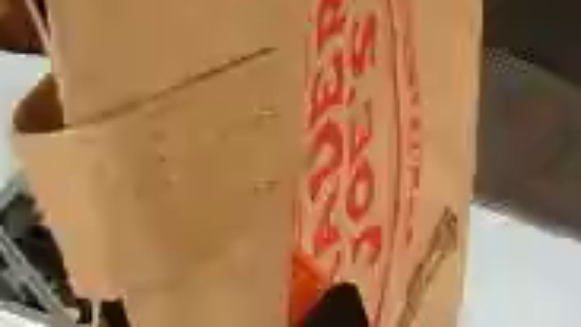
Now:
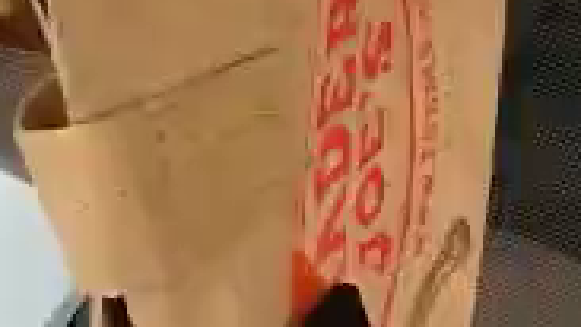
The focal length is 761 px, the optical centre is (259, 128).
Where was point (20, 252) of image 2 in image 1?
out of view
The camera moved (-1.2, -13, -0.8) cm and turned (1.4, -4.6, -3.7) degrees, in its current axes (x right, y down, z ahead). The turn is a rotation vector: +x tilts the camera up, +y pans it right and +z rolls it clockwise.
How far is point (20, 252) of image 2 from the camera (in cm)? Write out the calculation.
Same point in image 1: out of view, so can't triangulate
Depth by eye ≈ 135.2 cm
